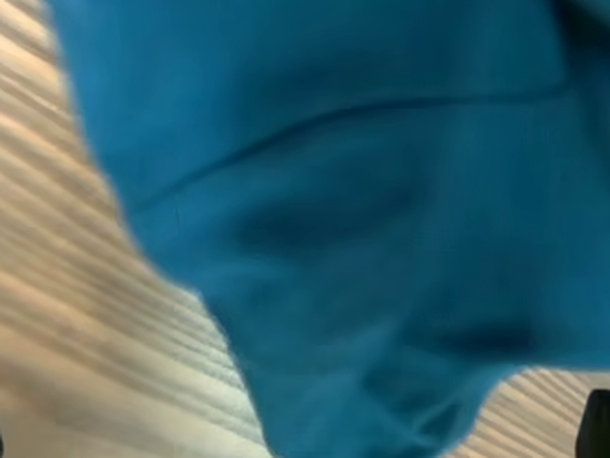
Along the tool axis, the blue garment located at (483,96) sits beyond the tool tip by 0.11 m.
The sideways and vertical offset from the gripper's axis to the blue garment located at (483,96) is 0.06 m right and 0.02 m up.
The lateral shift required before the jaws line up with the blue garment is 0.06 m right.
